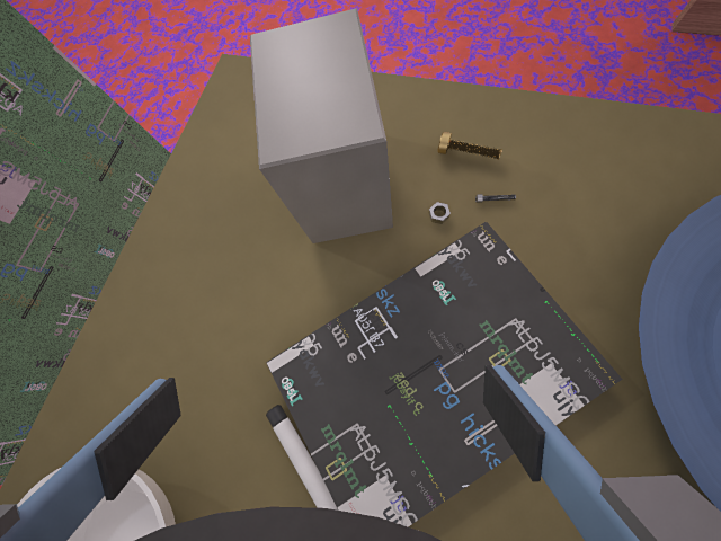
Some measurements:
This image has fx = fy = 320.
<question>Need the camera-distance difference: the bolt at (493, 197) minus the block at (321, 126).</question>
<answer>76 millimeters</answer>
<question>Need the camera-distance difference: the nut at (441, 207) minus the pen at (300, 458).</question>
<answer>42 millimeters</answer>
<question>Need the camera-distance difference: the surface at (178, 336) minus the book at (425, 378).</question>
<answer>41 millimeters</answer>
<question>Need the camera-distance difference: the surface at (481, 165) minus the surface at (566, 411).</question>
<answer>64 millimeters</answer>
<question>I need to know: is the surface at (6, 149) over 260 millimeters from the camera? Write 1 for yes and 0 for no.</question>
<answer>1</answer>
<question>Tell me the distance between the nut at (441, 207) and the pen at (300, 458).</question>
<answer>185 millimeters</answer>
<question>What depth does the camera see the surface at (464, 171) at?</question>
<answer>241 millimeters</answer>
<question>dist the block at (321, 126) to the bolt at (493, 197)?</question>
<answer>136 millimeters</answer>
